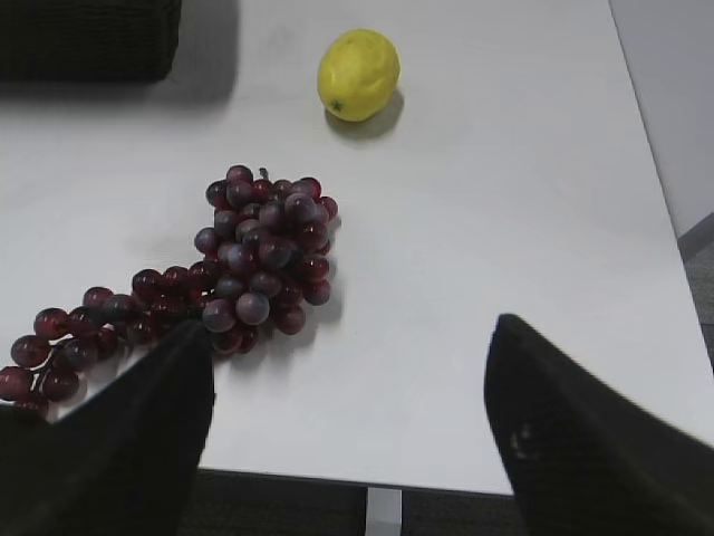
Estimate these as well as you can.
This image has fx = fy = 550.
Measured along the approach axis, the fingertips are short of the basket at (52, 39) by 328 millimeters.
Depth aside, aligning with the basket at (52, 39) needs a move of 209 millimeters left and 45 millimeters up.
